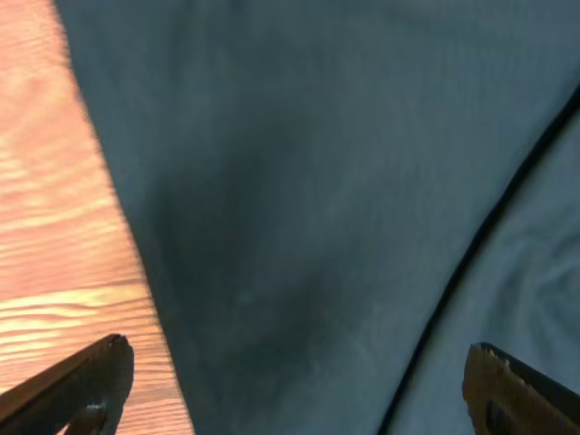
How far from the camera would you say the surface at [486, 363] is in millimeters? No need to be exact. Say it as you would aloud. Eighty-four millimetres
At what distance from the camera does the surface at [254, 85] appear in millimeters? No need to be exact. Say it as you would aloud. Two hundred fifteen millimetres
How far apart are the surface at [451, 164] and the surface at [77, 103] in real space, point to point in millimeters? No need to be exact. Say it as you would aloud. Two hundred ten millimetres
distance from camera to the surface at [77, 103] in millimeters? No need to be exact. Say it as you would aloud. Two hundred eighteen millimetres
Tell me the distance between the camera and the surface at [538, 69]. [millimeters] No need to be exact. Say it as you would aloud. Two hundred ten millimetres
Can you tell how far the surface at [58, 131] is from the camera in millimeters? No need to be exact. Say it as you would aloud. Two hundred twenty-one millimetres
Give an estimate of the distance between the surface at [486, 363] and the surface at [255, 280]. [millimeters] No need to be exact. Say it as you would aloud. One hundred sixty-one millimetres
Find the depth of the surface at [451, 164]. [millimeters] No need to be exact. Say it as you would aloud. Two hundred nineteen millimetres
